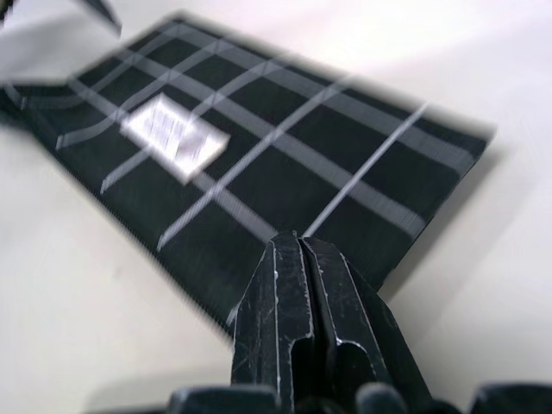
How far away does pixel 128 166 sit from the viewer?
159 millimetres

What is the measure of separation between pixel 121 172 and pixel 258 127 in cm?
6.7

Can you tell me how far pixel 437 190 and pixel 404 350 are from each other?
0.082 m

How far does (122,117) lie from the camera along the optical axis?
182 mm

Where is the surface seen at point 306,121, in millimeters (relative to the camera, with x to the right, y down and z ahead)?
(16, -40, 157)

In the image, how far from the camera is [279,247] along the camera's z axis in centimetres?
7.9

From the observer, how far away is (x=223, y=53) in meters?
0.215

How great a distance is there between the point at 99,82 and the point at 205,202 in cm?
13.6

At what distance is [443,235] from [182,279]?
10.0 cm

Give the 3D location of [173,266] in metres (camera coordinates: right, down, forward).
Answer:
(-0.036, 0.022, 0.124)

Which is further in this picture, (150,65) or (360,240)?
(150,65)

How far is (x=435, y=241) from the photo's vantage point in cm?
13.0

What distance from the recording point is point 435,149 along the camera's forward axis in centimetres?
13.5

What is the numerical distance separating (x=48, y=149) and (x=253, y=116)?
127mm

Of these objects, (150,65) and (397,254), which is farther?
(150,65)

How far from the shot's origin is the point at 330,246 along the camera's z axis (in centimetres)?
8.2

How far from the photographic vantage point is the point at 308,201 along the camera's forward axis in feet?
0.430

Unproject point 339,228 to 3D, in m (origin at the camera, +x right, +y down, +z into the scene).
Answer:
(0.024, 0.008, 0.122)

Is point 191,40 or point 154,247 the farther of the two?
point 191,40

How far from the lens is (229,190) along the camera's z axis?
140mm

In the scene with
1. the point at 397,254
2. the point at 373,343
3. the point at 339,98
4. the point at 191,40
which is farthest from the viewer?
the point at 191,40

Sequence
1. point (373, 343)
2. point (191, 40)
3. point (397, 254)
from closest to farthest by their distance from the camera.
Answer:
1. point (373, 343)
2. point (397, 254)
3. point (191, 40)
